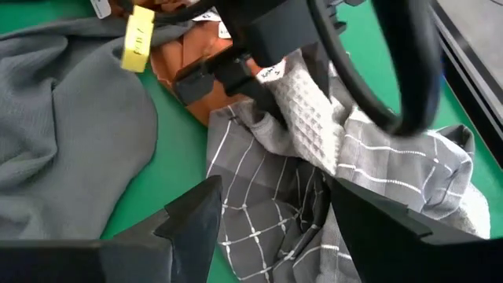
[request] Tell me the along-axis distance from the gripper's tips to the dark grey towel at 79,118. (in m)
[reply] Around 0.159 m
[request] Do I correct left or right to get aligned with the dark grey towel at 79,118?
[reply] Left
